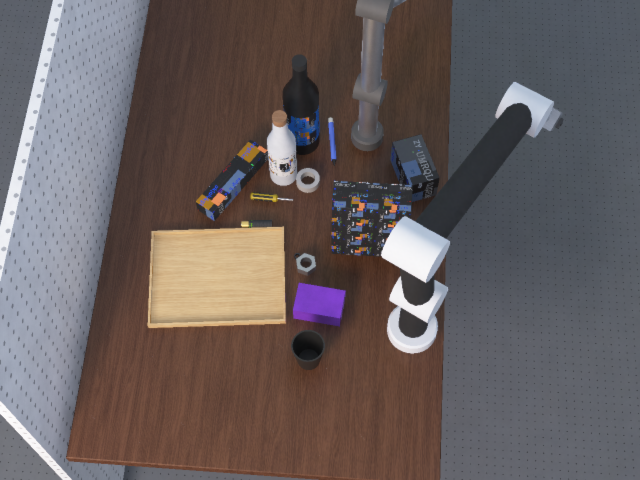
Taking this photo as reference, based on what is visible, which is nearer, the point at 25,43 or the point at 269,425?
the point at 269,425

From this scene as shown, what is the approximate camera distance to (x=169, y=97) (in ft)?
7.94

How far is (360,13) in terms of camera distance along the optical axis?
6.366 ft

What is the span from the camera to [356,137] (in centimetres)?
233.0

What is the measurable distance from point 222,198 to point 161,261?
0.19m

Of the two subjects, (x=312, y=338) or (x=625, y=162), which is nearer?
(x=312, y=338)

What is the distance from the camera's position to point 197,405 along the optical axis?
6.887 ft

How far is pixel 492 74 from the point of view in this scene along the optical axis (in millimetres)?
3219

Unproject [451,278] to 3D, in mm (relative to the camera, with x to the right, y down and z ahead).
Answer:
(363, 106, 2921)

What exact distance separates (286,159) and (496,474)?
1030 millimetres

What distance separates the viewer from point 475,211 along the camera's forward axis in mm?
3012

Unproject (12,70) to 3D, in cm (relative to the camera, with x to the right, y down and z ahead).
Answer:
(-94.0, -51.8, 323.7)

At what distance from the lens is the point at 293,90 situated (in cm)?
216.1

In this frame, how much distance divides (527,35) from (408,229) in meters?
1.78

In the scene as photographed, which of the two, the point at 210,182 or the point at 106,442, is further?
the point at 210,182

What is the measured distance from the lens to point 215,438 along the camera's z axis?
2.07 meters

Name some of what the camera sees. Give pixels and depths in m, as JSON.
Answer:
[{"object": "tray", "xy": [217, 277], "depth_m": 2.218}, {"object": "box", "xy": [367, 215], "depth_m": 2.076}]

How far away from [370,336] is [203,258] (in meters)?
0.39
